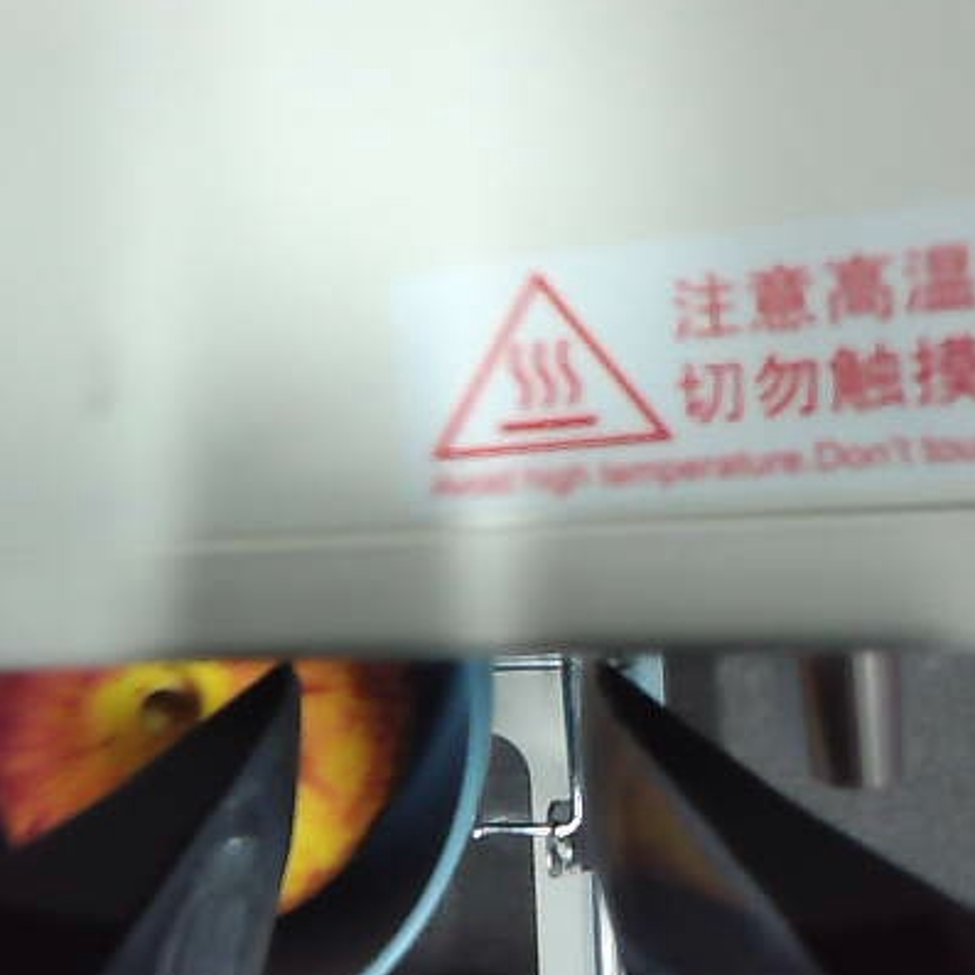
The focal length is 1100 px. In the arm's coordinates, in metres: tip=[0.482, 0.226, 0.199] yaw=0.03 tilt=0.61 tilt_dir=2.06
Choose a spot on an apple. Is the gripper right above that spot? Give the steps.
Apple: at (62, 733)
Where the gripper would land: (448, 691)
Gap right in the picture ≈ -0.070 m
Gap up in the picture ≈ -0.008 m
Picture right, in the arm's axes = (cos(yaw), sin(yaw)) = (cos(0.03), sin(0.03)) = (1.000, 0.030)
Picture up, in the arm's axes = (-sin(yaw), cos(yaw)) = (-0.030, 1.000)
Move = gap right × picture right + gap up × picture up = -0.070 × (1.000, 0.030) + (-0.008) × (-0.030, 1.000) = (-0.070, -0.010) m
New position = tip + move = (0.482, 0.226) + (-0.070, -0.010) = (0.412, 0.216) m
Distance to move = √((-0.070)² + (-0.010)²) = 0.071 m
Lined up (within 0.02 m)? 0.071 ≥ 0.02, so no
